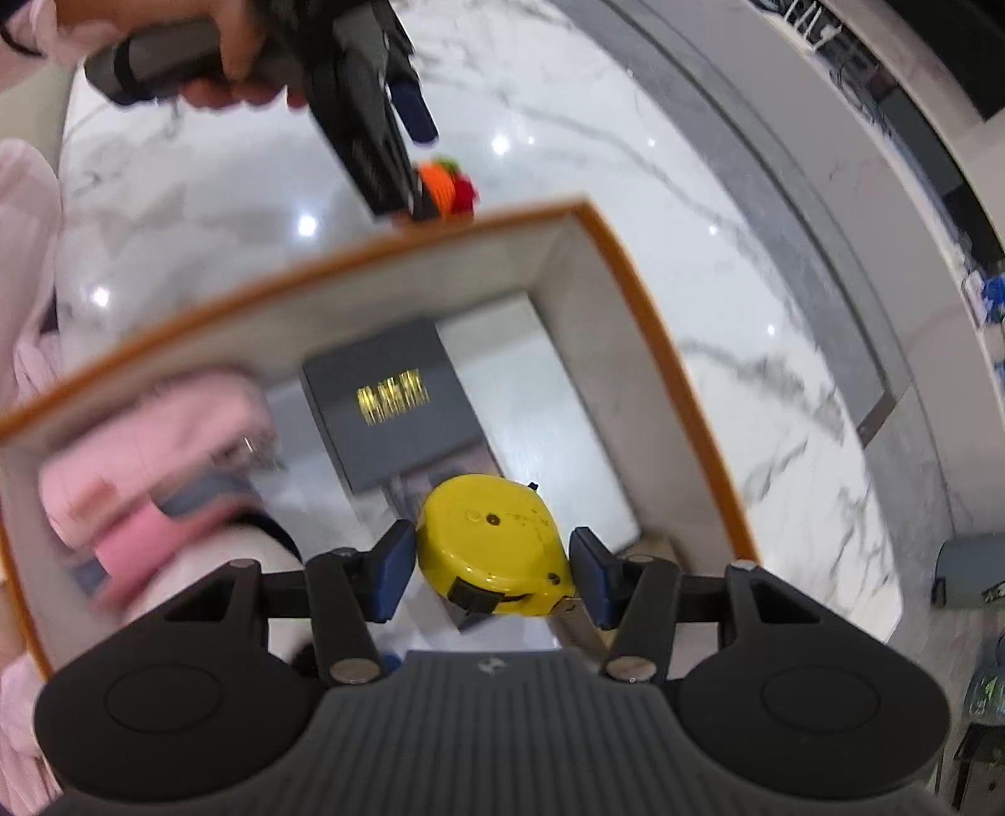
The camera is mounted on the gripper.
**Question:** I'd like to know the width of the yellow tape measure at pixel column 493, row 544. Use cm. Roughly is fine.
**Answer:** 4 centimeters

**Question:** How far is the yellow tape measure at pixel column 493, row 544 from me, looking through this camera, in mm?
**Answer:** 123 millimeters

